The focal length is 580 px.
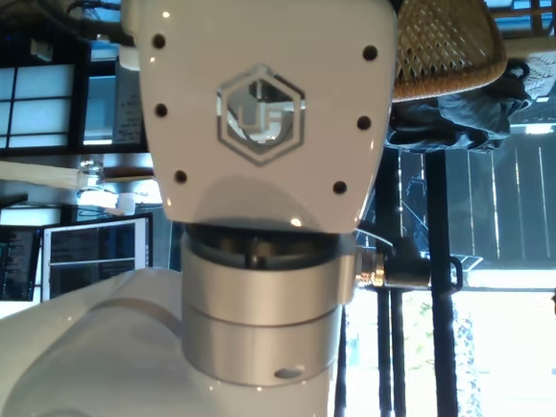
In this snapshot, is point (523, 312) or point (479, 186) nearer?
point (523, 312)

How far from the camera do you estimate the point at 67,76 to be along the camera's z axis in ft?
8.388

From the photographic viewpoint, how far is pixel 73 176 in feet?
6.387

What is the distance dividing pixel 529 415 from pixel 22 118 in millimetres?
2486

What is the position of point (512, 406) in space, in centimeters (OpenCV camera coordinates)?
(99.2, 84.0, 247.8)

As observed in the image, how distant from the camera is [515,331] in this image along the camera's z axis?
2594 millimetres

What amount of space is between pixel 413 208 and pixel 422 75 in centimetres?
170.2

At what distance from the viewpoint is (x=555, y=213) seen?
3042mm

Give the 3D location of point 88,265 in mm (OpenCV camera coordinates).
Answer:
(-672, 203, 2099)

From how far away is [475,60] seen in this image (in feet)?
4.436

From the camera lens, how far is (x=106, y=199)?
7.051 ft

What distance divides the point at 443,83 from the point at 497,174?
2.040 m

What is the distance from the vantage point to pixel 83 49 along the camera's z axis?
101.33 inches

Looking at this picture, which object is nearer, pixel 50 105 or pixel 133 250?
pixel 133 250

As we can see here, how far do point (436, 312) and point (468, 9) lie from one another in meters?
1.171

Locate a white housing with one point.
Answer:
(260, 104)

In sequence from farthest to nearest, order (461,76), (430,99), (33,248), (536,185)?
(536,185) > (33,248) > (430,99) > (461,76)

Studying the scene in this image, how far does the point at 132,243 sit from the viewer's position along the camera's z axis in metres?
2.031
